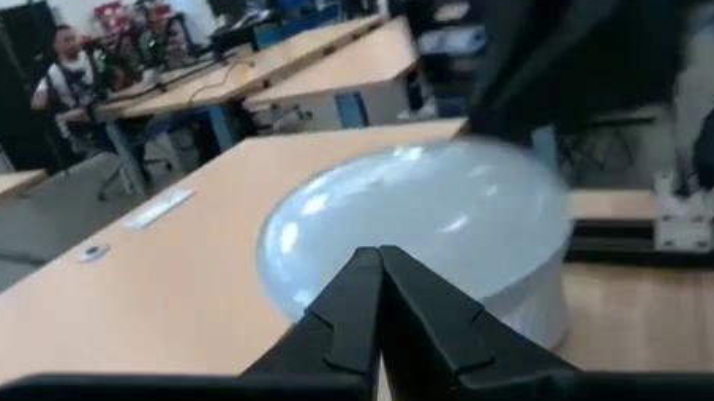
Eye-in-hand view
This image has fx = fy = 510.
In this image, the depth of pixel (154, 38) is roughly 355 cm.
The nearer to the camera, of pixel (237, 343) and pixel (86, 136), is pixel (237, 343).
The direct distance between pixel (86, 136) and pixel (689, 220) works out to 363 cm.
